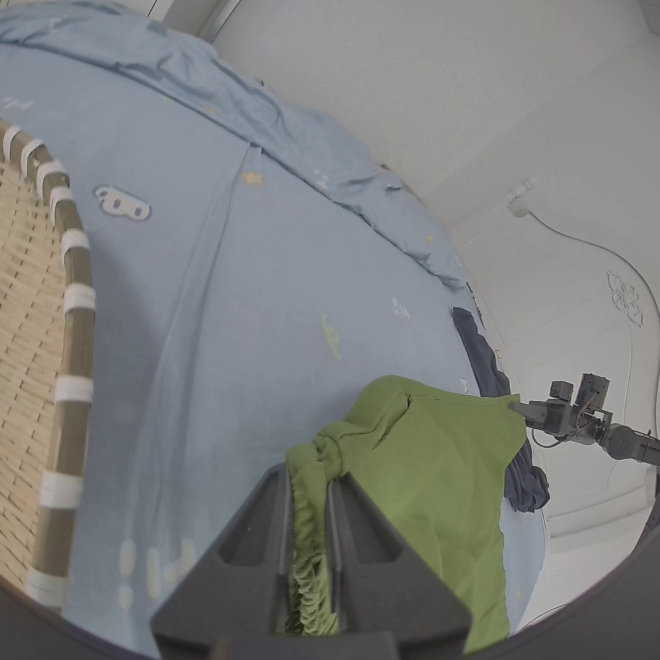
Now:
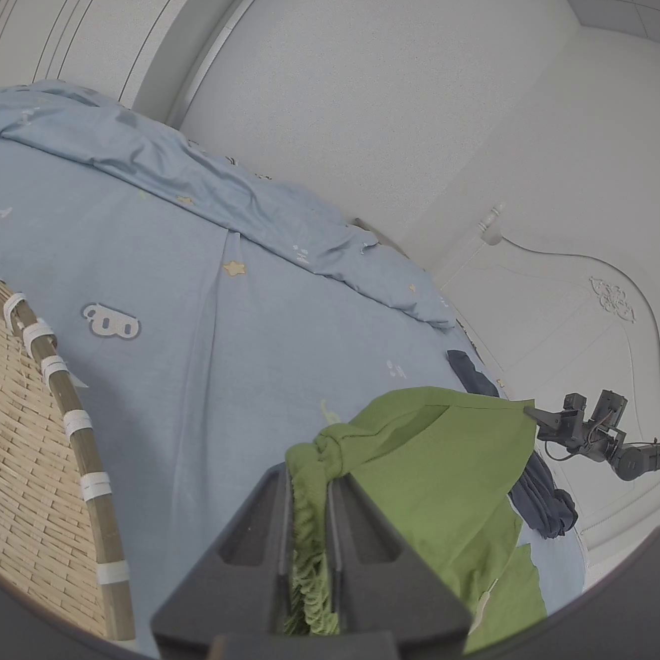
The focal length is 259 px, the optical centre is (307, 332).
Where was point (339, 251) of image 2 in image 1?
[361, 185]
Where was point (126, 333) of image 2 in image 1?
[136, 215]
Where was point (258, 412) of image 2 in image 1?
[259, 309]
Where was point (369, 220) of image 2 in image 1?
[394, 169]
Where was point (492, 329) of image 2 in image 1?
[501, 300]
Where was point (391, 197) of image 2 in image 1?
[422, 149]
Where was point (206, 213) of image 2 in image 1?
[229, 125]
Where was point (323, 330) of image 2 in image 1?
[334, 253]
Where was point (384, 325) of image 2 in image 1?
[394, 265]
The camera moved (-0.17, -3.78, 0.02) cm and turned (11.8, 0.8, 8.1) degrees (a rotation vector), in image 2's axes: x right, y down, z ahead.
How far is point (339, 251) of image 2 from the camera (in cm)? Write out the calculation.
Match in image 1: (361, 185)
Lens distortion: too large to triangulate
Estimated depth ≈ 55.5 cm
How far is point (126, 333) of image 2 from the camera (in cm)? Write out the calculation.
Match in image 1: (136, 215)
Lens distortion: too large to triangulate
Estimated depth ≈ 18.6 cm
